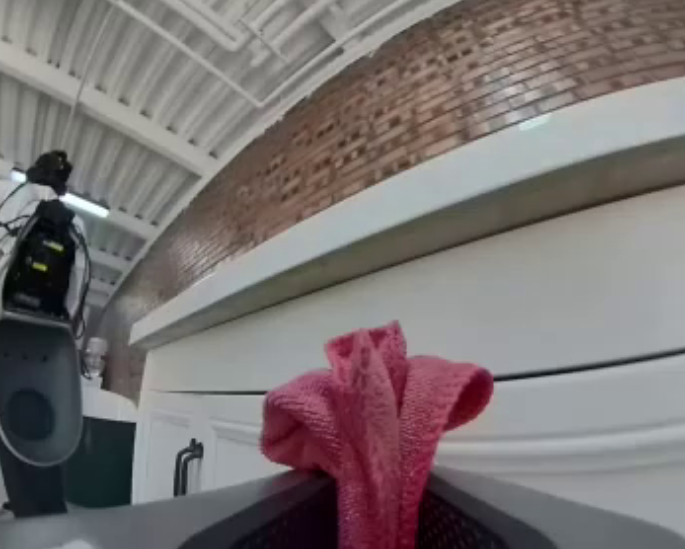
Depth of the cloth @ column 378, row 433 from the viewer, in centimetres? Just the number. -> 8.1
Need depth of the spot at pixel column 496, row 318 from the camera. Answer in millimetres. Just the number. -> 159
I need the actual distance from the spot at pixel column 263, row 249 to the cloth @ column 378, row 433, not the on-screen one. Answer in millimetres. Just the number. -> 242
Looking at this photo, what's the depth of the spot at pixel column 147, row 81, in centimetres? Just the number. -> 215.2
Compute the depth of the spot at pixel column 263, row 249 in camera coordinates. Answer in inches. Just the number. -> 11.6
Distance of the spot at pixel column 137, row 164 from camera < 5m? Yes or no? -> yes
